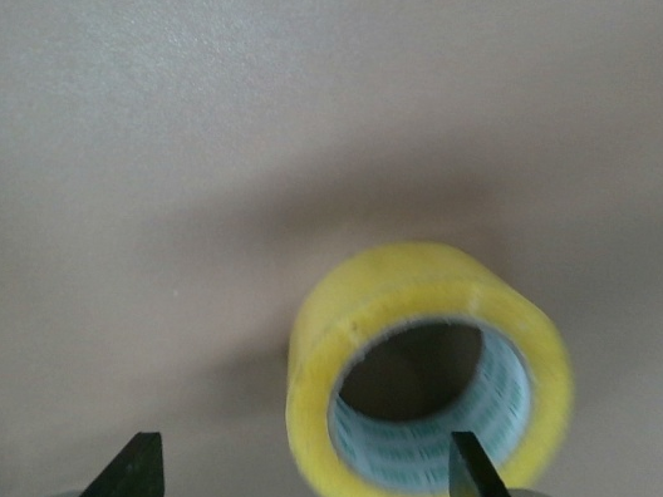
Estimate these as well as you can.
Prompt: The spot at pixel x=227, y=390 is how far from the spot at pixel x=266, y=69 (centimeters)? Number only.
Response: 13.8

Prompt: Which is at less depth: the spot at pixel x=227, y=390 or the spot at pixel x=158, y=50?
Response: spot at pixel x=158, y=50

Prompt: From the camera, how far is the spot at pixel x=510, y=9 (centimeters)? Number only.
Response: 18.7

